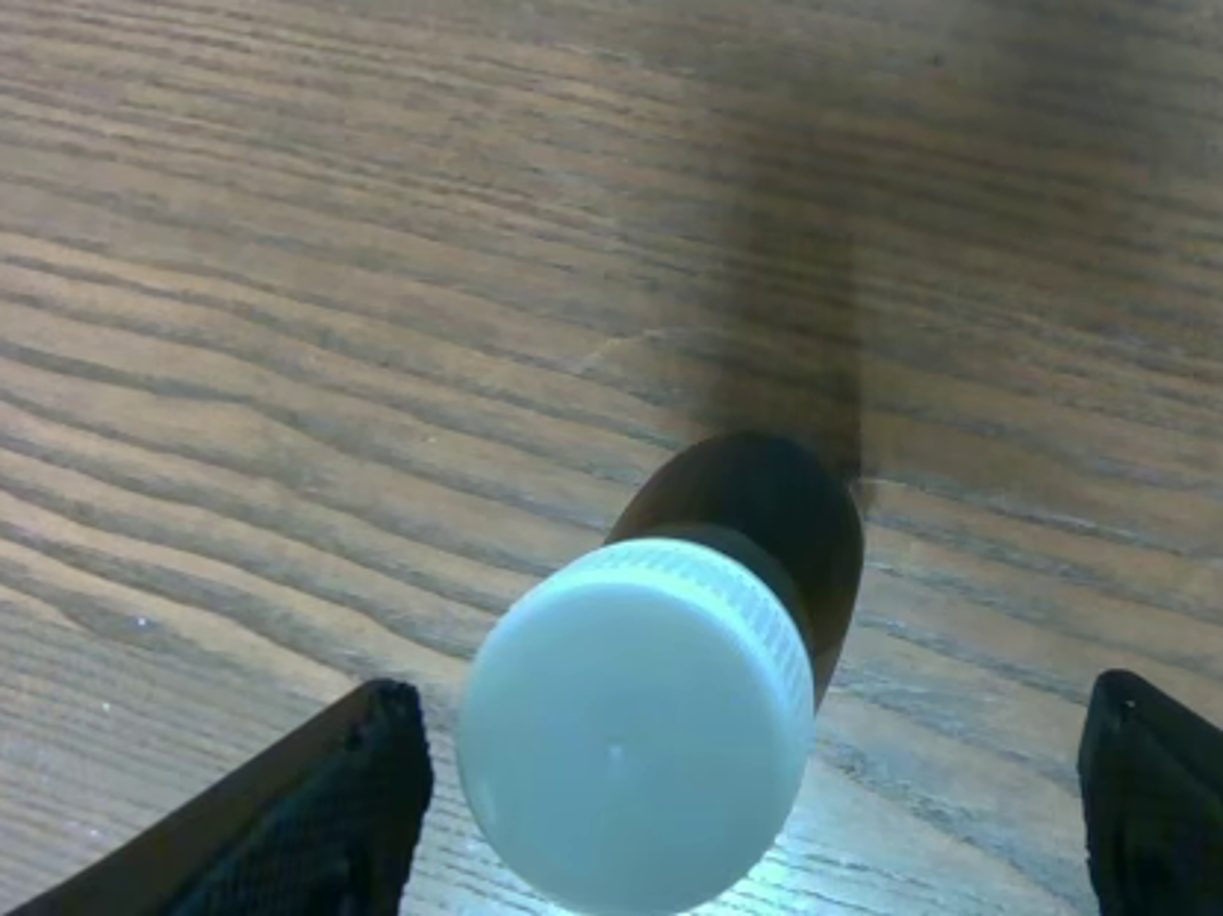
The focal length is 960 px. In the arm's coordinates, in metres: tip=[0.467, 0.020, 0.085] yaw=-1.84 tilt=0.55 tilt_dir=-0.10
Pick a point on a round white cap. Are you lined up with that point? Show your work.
Round white cap: at (635, 743)
Going straight down, the gripper lands at: (719, 727)
Offset right in the image ≈ -0.004 m
Offset up in the image ≈ 0.004 m
Image right, in the arm's axes = (cos(yaw), sin(yaw)) = (cos(-1.84), sin(-1.84)) = (-0.266, -0.964)
Image up, in the arm's axes = (-sin(yaw), cos(yaw)) = (0.964, -0.266)
Move = offset right × image right + offset up × image up = -0.004 × (-0.266, -0.964) + 0.004 × (0.964, -0.266) = (0.005, 0.003) m
New position = tip + move = (0.467, 0.020) + (0.005, 0.003) = (0.472, 0.023) m
Length of the move = √(0.005² + 0.003²) = 0.006 m
Lined up (within 0.02 m)? 0.006 < 0.02, so yes
